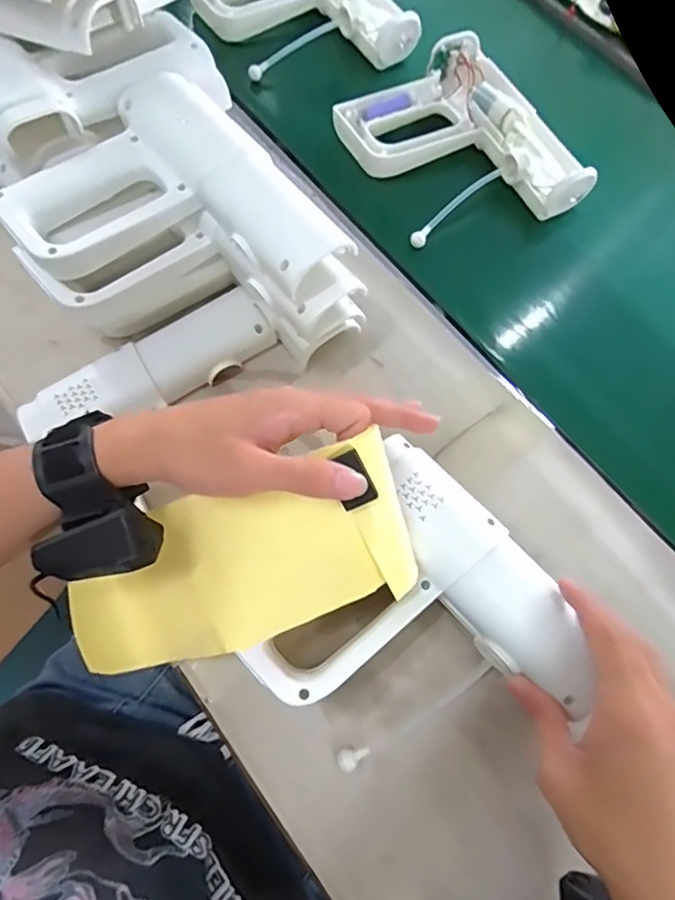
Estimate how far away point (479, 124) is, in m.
0.511
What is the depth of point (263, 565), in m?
0.330
